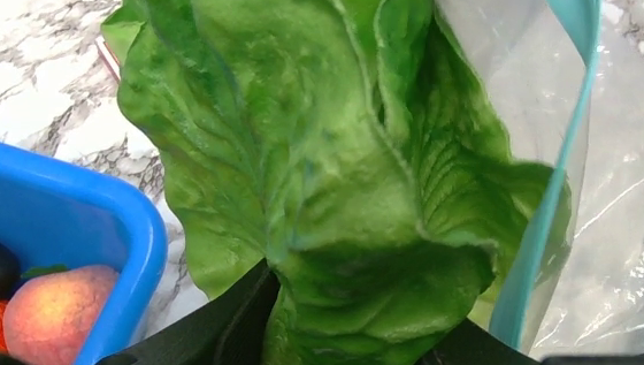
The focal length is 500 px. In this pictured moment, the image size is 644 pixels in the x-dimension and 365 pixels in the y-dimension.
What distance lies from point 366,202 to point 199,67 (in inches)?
2.06

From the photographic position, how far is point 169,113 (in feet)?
0.38

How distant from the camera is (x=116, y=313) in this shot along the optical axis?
0.23 metres

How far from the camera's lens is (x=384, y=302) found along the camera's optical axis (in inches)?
3.08

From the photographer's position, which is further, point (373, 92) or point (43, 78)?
point (43, 78)

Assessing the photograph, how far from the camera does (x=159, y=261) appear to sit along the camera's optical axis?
0.25 meters

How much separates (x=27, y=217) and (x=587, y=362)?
1.058 ft

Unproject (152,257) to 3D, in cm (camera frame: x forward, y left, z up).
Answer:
(24.5, 8.2, -3.6)

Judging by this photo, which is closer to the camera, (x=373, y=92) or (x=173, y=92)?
(x=373, y=92)

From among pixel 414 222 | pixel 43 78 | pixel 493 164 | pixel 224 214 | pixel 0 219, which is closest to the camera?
pixel 414 222

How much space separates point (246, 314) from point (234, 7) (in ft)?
0.19

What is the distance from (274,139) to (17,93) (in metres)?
0.42

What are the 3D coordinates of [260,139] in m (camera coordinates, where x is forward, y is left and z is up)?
(0.089, 0.011, 0.007)

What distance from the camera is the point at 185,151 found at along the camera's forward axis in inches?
4.70

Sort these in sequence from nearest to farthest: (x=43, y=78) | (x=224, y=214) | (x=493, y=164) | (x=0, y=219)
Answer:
(x=493, y=164)
(x=224, y=214)
(x=0, y=219)
(x=43, y=78)

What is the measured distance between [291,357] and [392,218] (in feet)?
0.16

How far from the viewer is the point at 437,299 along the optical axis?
0.256 feet

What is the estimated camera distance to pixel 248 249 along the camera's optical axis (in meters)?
0.13

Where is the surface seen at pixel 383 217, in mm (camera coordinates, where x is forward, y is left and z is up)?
(71, -9, -5)

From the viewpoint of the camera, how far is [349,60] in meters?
0.08

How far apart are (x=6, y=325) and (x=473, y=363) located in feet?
0.98

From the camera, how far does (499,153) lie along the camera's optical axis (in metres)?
0.10

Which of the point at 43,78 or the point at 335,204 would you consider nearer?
the point at 335,204
